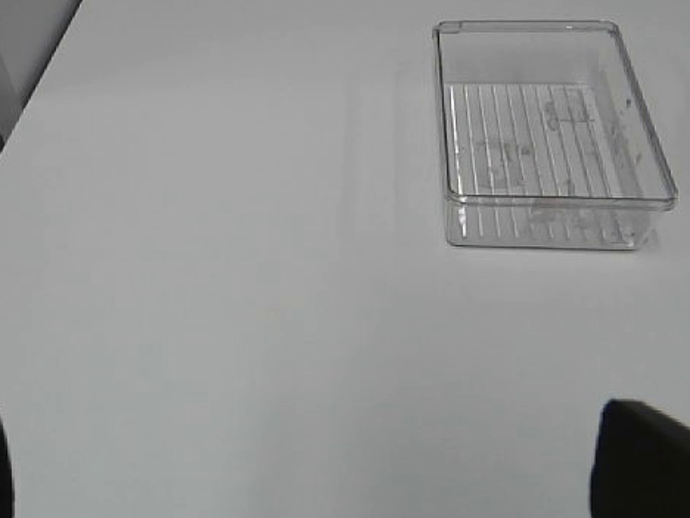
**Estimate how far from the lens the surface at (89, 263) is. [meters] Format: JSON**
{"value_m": 0.459}

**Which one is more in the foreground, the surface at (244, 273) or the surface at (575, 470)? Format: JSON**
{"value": "surface at (575, 470)"}

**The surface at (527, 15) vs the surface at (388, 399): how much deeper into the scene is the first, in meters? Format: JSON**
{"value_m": 0.250}

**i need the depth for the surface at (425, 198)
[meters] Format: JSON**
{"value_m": 0.504}

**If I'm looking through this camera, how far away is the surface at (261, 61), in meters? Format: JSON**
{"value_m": 0.605}

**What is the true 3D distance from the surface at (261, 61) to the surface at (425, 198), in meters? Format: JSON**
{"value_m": 0.202}

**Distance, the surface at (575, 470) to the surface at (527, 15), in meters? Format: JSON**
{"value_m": 0.422}

